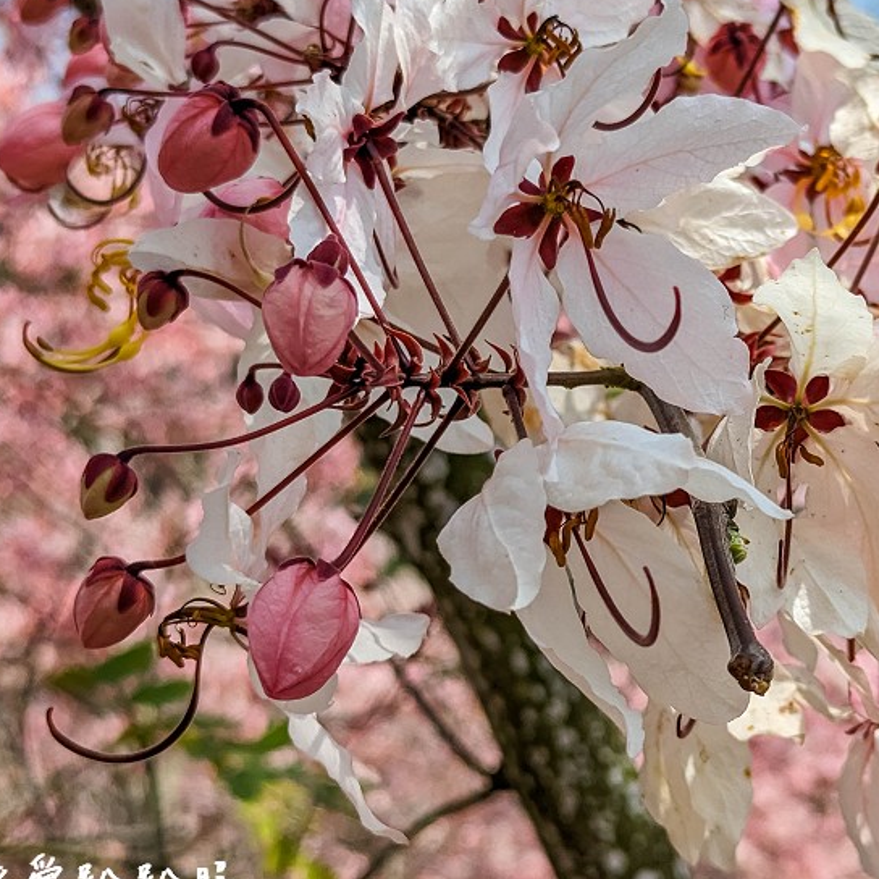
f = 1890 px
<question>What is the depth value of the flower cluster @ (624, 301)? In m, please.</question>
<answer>Looks like 0.282 m.</answer>
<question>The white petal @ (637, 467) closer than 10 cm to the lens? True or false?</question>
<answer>false</answer>
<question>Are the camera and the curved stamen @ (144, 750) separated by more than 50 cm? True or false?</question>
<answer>false</answer>
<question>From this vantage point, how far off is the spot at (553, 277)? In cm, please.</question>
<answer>28.3 cm or so.</answer>
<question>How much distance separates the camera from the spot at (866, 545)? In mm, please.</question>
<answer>About 291 mm.</answer>
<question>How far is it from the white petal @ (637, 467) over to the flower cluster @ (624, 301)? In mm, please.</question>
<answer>Roughly 35 mm in a straight line.</answer>
